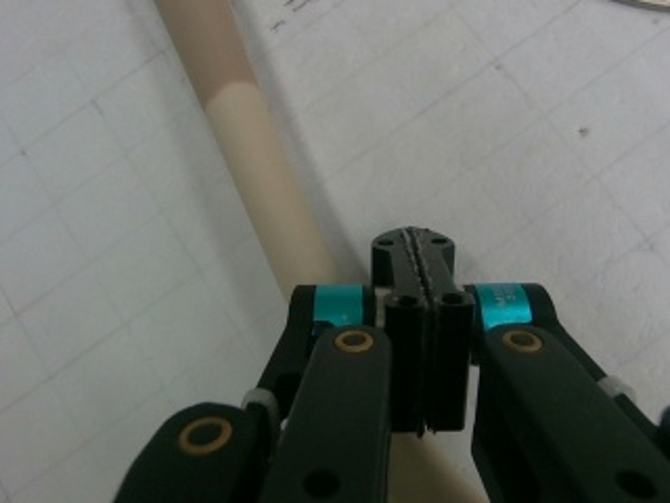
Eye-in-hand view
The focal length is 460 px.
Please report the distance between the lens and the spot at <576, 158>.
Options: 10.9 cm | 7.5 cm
10.9 cm
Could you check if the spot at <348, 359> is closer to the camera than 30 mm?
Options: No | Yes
No
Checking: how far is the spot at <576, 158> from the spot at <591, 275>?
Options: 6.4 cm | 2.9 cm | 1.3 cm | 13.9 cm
2.9 cm
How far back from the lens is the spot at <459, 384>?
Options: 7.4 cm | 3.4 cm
7.4 cm
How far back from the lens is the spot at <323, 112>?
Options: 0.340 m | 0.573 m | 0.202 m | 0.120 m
0.120 m
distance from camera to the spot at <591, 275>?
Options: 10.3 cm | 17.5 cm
10.3 cm
